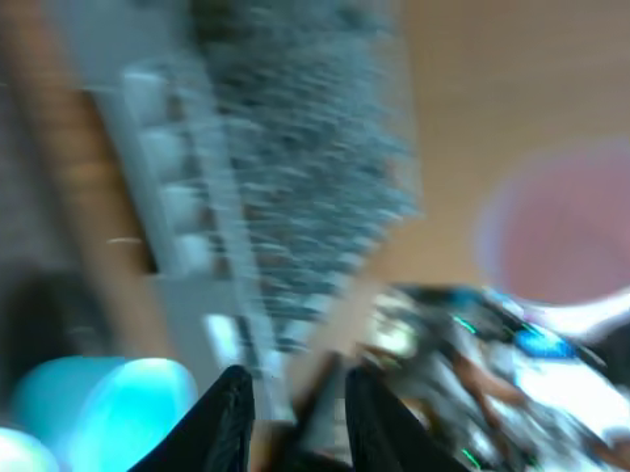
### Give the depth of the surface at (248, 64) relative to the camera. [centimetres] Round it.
Roughly 46 centimetres

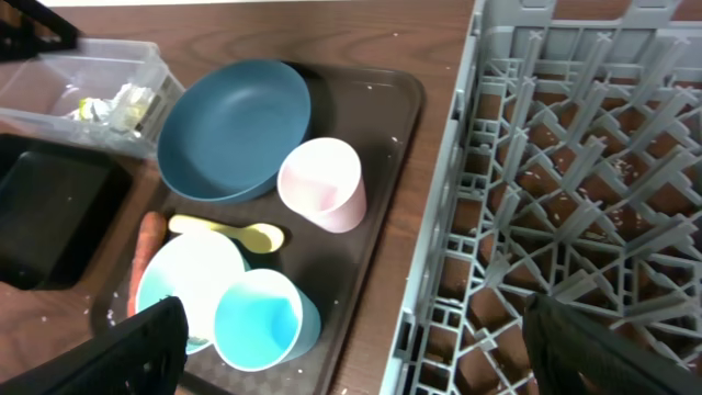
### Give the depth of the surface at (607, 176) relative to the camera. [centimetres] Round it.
Roughly 33 centimetres

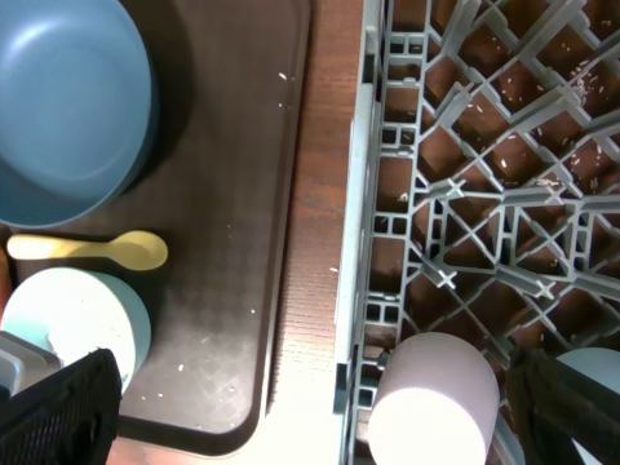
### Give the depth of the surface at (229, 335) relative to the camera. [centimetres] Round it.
Roughly 35 centimetres

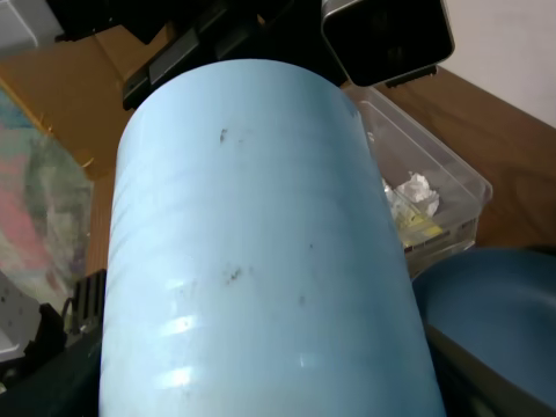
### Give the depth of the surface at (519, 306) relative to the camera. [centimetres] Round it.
Roughly 42 centimetres

